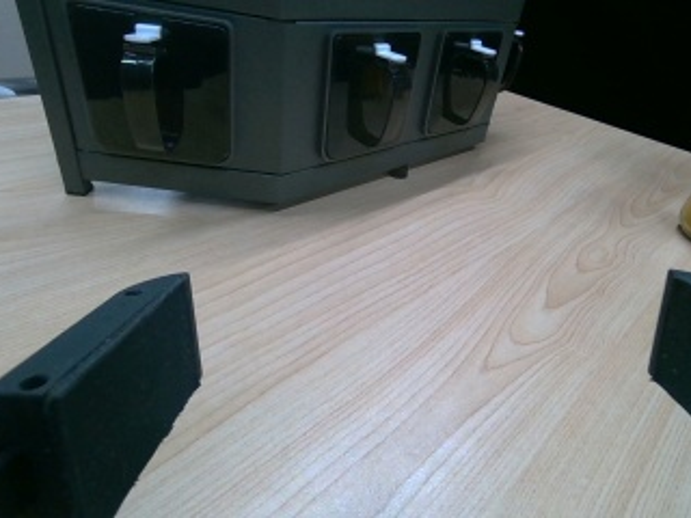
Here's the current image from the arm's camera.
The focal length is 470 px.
**Question:** distance from camera to point (329, 432)?
**Answer:** 190 millimetres

**Question:** Please compare point (63, 113) and point (519, 493) and say which is nearer to the camera.
**Answer:** point (519, 493)

**Question:** Which sits closer to the camera, point (258, 152) or point (331, 335), in this frame?
**Answer:** point (331, 335)

**Question:** Does point (50, 106) lie farther from the camera than point (20, 298)? True or false?
**Answer:** true

